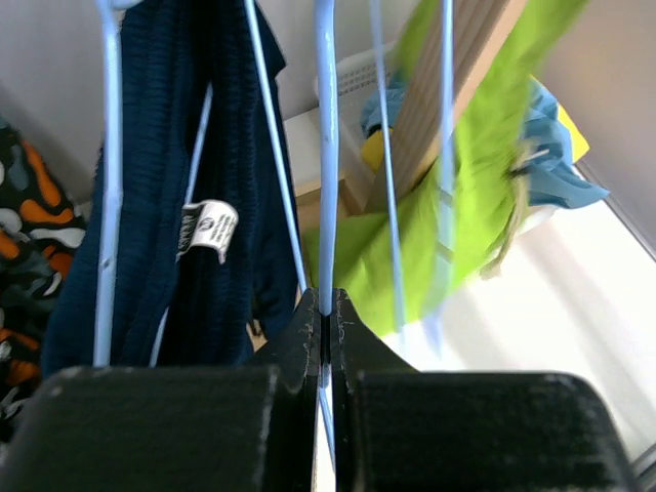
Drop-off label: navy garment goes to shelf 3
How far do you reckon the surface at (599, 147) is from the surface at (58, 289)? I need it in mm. 841 mm
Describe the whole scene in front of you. Several thin light blue rods run through the view above my dark gripper. Dark navy fabric with a white label is on the left beside a patterned cloth, and lime green fabric is on the right near a wooden post. Other blue and yellow items sit further back against pale surfaces.
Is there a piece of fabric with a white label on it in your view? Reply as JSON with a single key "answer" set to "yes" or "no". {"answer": "yes"}
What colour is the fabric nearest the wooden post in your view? The fabric is lime green.
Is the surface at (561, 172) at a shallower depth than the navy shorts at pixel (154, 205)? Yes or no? no
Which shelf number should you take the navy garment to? The navy garment should go to shelf 3.
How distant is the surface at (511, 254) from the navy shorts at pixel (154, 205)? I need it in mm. 571 mm
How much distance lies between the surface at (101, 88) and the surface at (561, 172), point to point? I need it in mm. 601 mm
